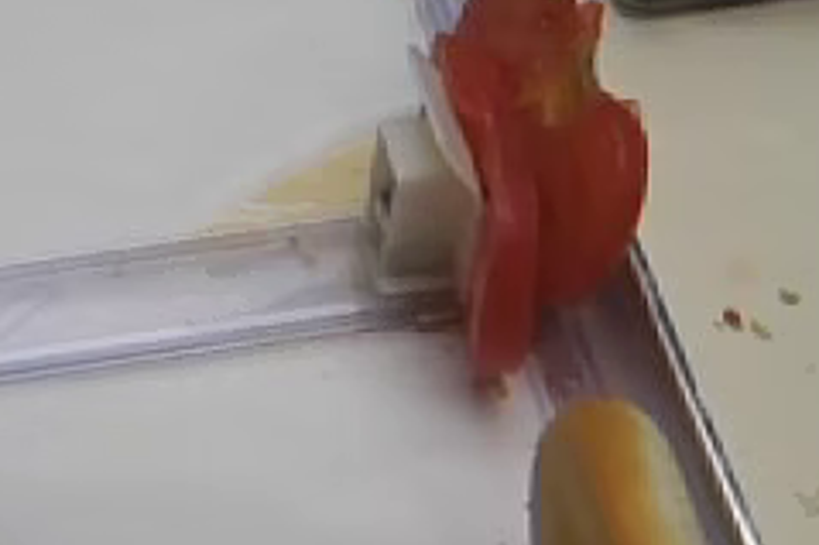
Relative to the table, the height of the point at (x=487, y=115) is 52 millimeters.
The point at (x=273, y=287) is 0 millimeters above the table.
